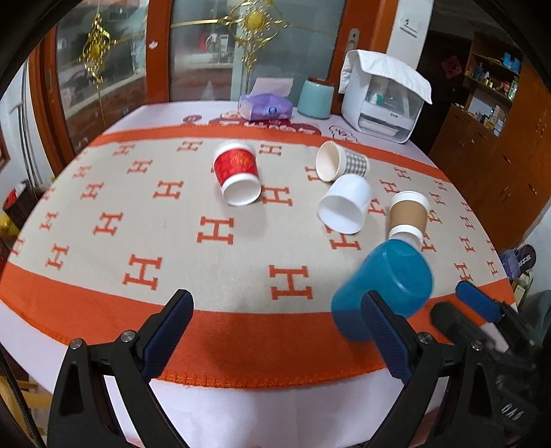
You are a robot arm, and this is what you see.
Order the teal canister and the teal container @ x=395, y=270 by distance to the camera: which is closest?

the teal container

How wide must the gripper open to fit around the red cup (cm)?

approx. 5.8 cm

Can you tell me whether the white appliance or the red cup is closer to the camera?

the red cup

